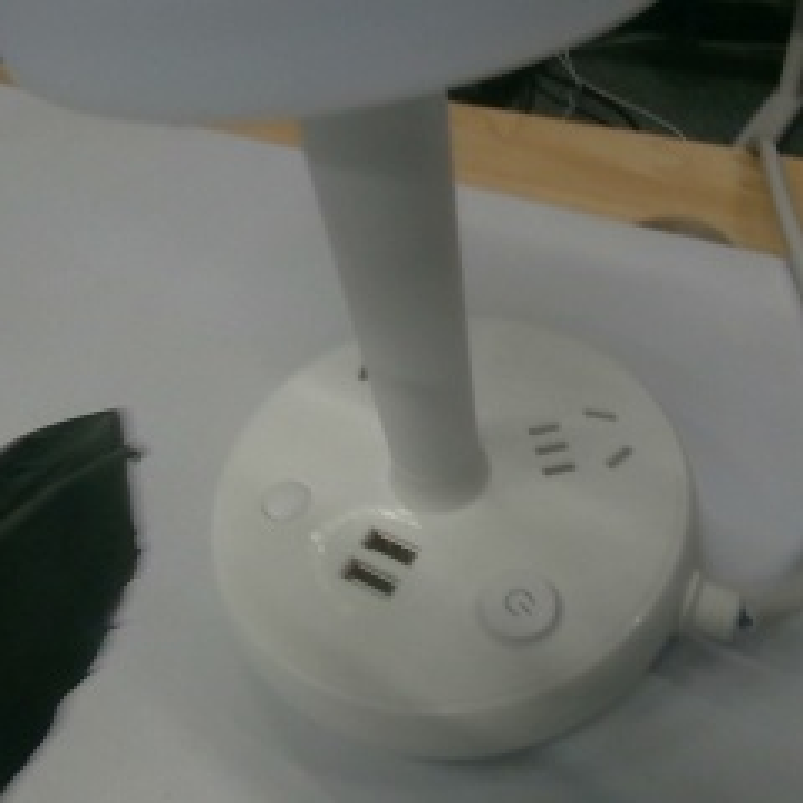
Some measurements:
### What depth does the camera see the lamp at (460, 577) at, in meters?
0.158 meters.

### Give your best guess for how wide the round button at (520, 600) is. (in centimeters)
1.6 centimeters.

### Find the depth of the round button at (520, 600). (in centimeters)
15.2 centimeters.

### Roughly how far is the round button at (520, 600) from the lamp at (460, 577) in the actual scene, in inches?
0.6 inches.

